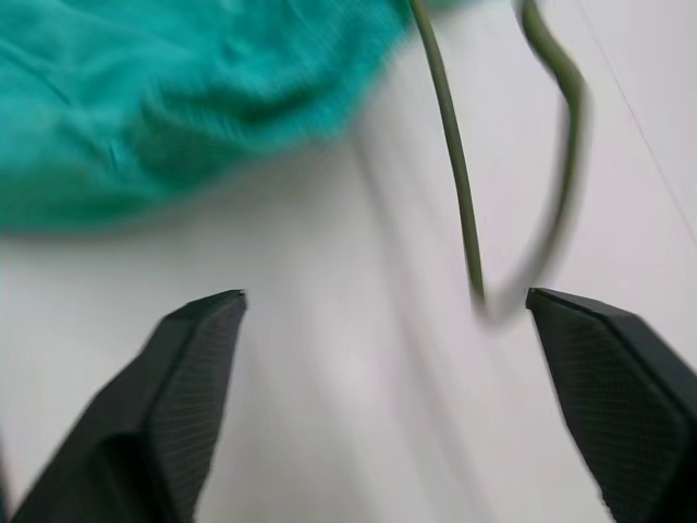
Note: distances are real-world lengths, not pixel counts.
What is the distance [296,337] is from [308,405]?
0.082ft

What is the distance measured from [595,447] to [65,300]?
14.6 cm

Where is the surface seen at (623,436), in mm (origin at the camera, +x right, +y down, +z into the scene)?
(45, 28, 69)

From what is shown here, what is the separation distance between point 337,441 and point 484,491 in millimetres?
68

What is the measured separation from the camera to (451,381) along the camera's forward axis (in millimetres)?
181

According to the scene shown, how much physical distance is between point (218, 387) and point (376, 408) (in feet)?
0.321

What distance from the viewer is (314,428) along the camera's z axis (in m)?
0.153

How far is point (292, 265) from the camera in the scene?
0.543ft

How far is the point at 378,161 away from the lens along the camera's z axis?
7.65 inches

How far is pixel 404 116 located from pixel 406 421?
138 mm

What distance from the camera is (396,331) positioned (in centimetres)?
17.8

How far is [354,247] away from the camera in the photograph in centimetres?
17.9

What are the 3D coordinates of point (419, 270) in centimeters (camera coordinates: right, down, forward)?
(3.3, 0.4, 18.9)

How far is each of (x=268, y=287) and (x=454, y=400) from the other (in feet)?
0.299

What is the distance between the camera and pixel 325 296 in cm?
16.9

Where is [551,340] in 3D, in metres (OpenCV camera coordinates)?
(0.045, 0.017, 0.092)

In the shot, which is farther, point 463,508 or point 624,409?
point 463,508

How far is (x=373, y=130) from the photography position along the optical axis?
19.6 cm

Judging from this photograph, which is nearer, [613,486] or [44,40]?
[613,486]

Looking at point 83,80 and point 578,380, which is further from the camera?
point 83,80

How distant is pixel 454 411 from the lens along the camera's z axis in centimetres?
17.8
